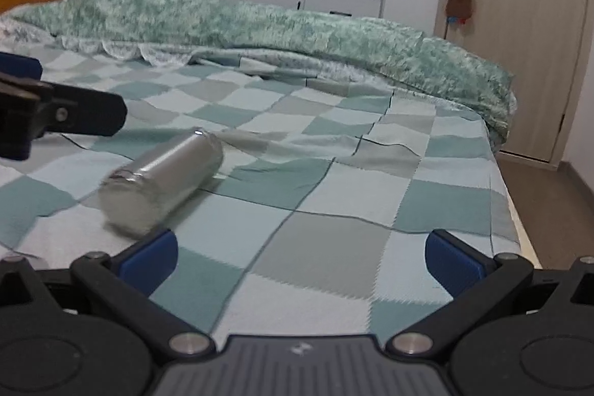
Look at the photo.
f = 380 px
> Find the true width of the cup at (164, 182). Give it in inches.
2.3
